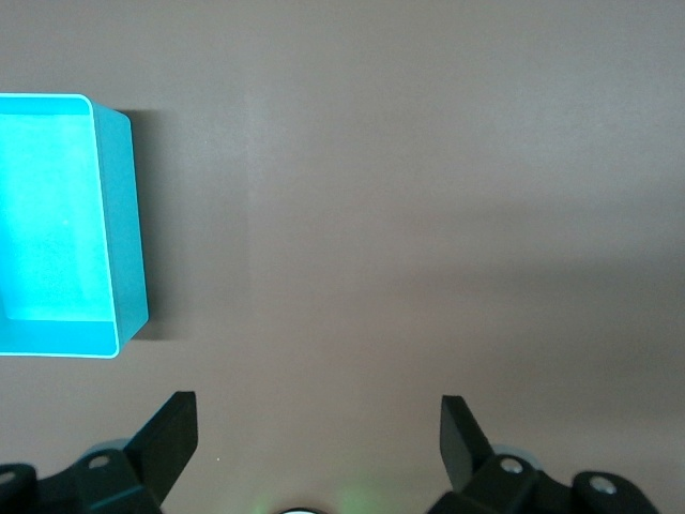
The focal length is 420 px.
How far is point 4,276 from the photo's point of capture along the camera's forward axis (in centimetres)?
61.6

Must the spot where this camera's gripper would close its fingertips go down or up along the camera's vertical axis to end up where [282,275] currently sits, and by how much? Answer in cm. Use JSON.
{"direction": "up", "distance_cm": 4.2}

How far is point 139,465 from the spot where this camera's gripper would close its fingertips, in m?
0.069

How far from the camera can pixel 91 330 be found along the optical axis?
604 mm

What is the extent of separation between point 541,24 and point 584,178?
0.688 feet

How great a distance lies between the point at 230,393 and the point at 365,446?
23.1 cm

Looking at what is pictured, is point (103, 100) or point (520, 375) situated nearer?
point (103, 100)

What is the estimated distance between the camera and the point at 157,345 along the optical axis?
24.99 inches

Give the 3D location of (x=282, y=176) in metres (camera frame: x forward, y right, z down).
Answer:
(0.576, -0.089, -0.119)

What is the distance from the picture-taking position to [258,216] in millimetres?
589

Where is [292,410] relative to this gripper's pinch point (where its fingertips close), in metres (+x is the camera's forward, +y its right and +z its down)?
(0.489, -0.074, 0.173)

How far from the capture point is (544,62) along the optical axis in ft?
1.763

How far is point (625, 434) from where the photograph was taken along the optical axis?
0.649 m

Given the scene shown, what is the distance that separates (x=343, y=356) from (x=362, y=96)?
37.2cm

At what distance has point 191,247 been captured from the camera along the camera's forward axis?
601 mm

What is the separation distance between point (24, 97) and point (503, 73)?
1.906 ft

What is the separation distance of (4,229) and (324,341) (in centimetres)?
49.6

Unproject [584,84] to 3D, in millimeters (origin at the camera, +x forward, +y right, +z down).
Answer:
(542, 315, -234)

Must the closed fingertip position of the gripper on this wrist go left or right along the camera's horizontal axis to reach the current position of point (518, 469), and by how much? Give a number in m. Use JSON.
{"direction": "right", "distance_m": 0.053}

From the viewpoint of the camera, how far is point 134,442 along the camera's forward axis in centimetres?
11.6

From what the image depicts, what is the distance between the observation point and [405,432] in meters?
0.657

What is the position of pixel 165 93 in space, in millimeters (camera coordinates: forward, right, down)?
(556, -244, -227)

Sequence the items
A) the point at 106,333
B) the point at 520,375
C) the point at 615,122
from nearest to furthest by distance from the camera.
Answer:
1. the point at 615,122
2. the point at 106,333
3. the point at 520,375

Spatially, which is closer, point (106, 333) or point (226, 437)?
point (106, 333)

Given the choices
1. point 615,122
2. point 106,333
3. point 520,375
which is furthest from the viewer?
point 520,375

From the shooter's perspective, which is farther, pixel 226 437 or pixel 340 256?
pixel 226 437

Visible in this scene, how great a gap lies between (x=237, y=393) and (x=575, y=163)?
599mm
